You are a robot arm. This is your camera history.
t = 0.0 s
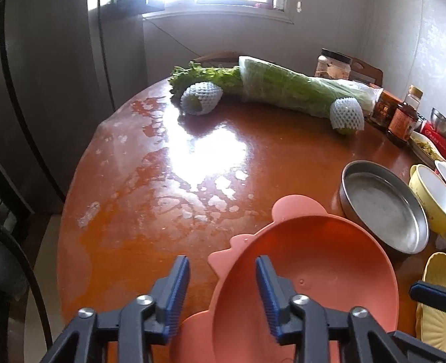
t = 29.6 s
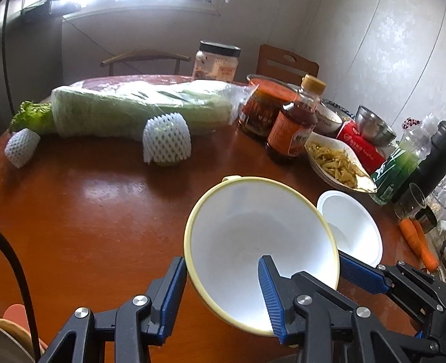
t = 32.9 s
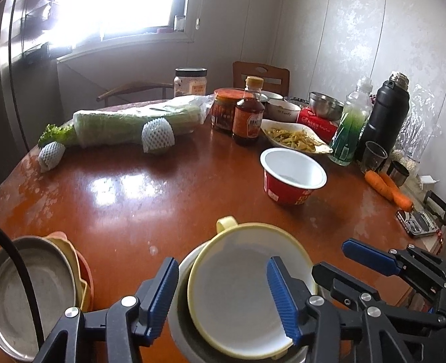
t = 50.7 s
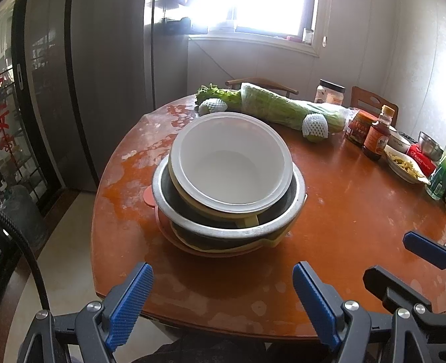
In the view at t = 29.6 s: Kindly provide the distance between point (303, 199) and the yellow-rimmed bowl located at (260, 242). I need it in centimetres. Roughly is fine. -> 5 cm
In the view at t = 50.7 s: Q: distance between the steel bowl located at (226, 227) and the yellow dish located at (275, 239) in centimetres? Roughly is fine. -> 4 cm
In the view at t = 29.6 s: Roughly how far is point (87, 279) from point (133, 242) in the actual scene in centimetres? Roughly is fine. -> 6 cm
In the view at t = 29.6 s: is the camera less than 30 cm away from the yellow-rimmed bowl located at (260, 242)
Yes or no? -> yes
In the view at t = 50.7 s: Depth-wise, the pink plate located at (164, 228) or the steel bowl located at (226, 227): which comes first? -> the steel bowl
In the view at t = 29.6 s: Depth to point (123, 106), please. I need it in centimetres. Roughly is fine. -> 23 cm
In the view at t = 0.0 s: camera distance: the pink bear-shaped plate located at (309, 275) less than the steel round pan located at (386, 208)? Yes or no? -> yes
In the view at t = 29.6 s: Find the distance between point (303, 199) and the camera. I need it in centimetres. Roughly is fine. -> 16 cm
